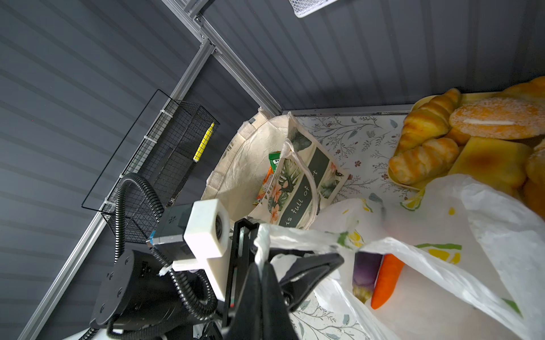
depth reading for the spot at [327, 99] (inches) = 26
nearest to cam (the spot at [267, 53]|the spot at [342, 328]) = spot at [342, 328]
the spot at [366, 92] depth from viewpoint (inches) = 21
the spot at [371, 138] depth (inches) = 20
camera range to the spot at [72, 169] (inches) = 19
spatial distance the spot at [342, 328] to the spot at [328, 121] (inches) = 20
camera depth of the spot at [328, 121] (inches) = 25
